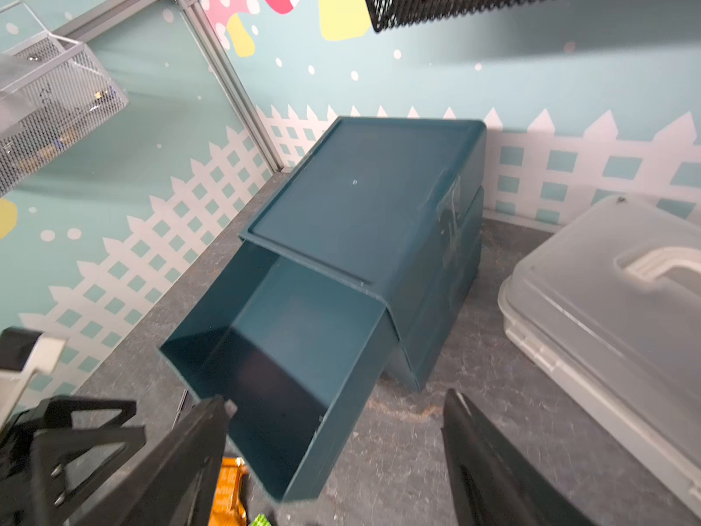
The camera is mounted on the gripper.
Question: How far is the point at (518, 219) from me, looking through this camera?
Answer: 505 mm

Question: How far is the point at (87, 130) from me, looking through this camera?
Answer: 399 mm

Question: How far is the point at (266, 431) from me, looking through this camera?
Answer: 259 mm

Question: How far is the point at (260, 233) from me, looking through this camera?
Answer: 306 mm

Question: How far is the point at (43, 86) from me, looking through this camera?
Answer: 347 mm

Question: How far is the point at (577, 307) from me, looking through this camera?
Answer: 267 mm

